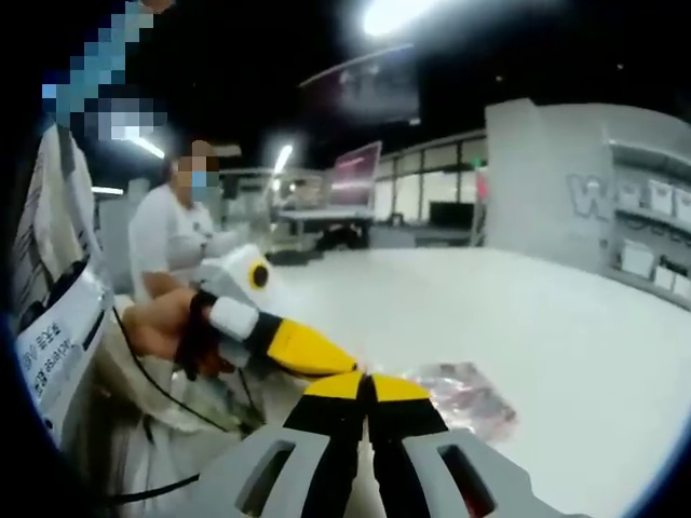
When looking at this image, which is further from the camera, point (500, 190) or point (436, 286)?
point (500, 190)

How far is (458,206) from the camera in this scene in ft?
10.028

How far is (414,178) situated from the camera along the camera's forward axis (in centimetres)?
429.1

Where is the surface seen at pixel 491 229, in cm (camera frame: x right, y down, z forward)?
(171.0, -49.7, 256.8)

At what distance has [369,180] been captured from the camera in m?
0.718

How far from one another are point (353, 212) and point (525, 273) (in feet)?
2.055

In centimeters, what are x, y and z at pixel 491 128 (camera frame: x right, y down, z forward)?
(178.9, -187.5, 227.9)

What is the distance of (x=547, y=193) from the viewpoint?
1.782m

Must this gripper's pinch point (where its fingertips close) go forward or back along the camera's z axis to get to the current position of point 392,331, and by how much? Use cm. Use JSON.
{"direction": "forward", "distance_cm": 14.0}

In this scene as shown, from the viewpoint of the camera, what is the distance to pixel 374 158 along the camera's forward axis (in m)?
0.701

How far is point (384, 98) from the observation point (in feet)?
1.988

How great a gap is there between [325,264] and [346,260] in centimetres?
8.5

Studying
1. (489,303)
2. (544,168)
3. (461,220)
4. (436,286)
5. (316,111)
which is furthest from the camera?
(461,220)

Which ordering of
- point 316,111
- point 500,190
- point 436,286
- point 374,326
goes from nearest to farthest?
point 374,326
point 436,286
point 316,111
point 500,190

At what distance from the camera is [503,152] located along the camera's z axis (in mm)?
2217

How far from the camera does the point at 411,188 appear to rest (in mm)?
4369

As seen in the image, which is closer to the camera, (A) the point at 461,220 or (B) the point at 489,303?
(B) the point at 489,303

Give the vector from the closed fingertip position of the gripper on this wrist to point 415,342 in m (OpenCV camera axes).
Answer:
(0.052, 0.030, 0.117)

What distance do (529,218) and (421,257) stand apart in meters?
2.225

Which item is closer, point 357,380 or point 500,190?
point 357,380

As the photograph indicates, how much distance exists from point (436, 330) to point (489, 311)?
0.127 m

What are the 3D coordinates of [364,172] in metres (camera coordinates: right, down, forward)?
(0.019, -0.335, 0.751)

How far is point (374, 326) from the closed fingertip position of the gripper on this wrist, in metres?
0.155

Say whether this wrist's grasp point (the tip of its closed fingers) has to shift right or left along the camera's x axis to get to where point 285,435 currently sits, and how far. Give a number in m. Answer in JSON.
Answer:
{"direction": "left", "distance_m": 0.034}

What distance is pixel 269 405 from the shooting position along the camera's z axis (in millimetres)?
140

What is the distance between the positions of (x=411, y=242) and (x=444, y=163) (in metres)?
2.246

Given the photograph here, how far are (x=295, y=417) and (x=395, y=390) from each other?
0.045 meters
